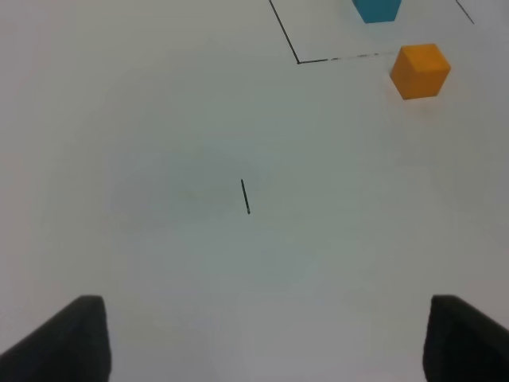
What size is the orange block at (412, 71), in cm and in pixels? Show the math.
True size ≈ 6.4 cm
Edge pixels: (390, 74), (450, 67)
Size in pixels = √((450 − 390)² + (74 − 67)²) = 60 px
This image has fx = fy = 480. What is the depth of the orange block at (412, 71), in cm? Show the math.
Depth = focal length × true size / size in pixels = 480 × 6.4 / 60 = 51.2 cm
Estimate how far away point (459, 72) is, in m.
0.55
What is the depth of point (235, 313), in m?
0.37
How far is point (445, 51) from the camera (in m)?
0.57
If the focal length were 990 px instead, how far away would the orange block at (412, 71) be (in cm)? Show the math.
Depth = focal length × true size / size in pixels = 990 × 6.4 / 60 = 105.6 cm
